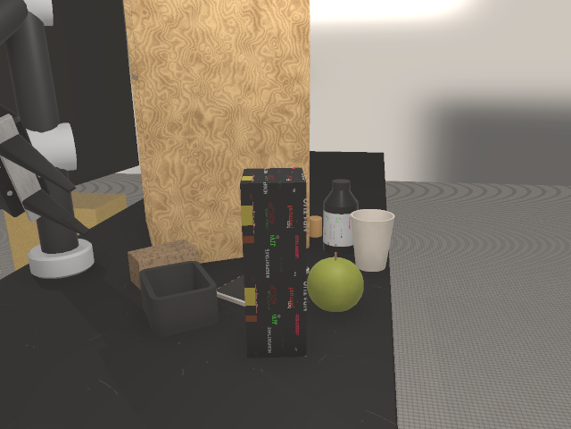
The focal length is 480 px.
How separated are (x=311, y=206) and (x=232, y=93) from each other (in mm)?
430

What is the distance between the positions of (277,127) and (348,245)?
0.752 feet

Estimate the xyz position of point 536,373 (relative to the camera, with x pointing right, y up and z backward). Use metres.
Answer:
(1.005, -0.634, -1.935)

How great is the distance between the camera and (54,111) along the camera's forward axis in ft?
2.328

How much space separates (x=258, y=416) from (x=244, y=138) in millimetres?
441

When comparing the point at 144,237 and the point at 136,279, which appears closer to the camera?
the point at 136,279

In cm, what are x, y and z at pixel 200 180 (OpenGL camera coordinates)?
(-13.3, 5.4, -75.3)

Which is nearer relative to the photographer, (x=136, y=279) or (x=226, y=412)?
(x=226, y=412)

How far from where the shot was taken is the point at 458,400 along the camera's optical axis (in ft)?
5.847

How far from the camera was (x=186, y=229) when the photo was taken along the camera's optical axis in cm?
76.7

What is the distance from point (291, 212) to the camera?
1.584ft

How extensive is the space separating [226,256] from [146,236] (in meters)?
0.205

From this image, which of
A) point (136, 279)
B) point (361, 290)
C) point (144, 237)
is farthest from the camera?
point (144, 237)

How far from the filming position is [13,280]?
73.6 cm

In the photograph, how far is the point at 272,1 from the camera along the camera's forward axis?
2.345ft

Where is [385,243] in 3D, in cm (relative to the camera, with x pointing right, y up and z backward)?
(15.3, -4.4, -73.5)

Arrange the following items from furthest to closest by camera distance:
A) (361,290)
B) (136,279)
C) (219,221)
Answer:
(219,221) → (136,279) → (361,290)

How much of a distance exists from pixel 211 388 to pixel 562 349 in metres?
2.096

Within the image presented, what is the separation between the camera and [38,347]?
1.830ft

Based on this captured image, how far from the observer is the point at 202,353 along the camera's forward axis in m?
0.541

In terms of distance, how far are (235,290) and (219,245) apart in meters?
0.136

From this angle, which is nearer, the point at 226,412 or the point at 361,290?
the point at 226,412

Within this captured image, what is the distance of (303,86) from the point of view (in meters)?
0.766
